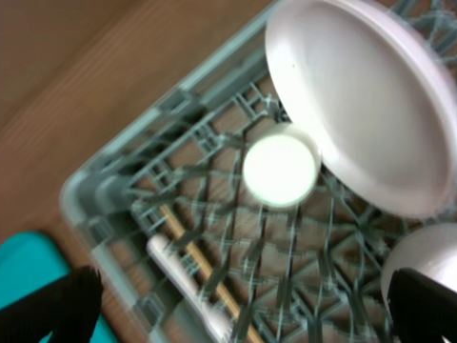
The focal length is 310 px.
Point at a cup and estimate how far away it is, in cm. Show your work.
Pixel: (277, 171)
Edge pixels: (253, 197), (311, 138)
Size in the image = √((311 − 253)² + (197 − 138)²) = 83 px
Physical size ≈ 6.6 cm
Depth = focal length × physical size ÷ size in the image = 310 × 6.6 ÷ 83 = 24.7 cm
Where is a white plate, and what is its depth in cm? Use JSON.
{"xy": [363, 106], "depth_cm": 23.8}
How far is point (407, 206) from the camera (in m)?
0.23
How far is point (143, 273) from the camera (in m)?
0.32
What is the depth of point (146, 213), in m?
0.38
